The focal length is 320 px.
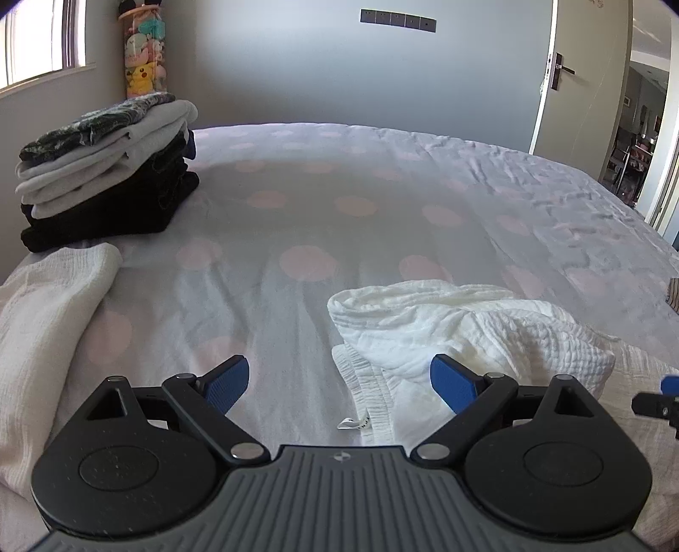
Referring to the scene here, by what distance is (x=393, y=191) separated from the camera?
564 mm

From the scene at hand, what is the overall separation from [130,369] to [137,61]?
187.6 cm

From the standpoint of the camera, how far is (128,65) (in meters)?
1.164

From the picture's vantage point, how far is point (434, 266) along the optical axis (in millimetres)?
396

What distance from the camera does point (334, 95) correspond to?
156.3 centimetres

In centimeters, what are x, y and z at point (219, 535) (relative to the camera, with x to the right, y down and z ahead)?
(-2.0, 4.1, 3.6)

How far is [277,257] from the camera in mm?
385

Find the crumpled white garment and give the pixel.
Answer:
(458, 327)

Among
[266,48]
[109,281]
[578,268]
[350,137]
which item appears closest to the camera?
[109,281]

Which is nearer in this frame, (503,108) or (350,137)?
(350,137)

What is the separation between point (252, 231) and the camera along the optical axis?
426mm

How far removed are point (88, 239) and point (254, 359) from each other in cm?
39.3

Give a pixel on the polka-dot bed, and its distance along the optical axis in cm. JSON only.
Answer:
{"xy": [340, 204], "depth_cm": 50.5}

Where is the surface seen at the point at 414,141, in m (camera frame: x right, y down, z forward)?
(0.233, -0.447, 0.900)

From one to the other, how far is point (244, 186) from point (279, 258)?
0.794ft

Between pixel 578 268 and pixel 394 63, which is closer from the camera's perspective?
pixel 578 268

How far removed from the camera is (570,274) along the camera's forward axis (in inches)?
16.13

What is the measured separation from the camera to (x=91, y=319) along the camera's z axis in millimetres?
276

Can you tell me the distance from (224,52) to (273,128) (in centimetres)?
105.0
